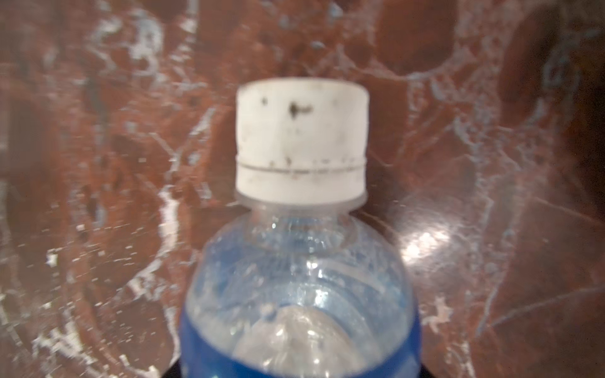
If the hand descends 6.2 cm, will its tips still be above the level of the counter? no
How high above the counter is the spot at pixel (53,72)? Its height is 0.0 cm.
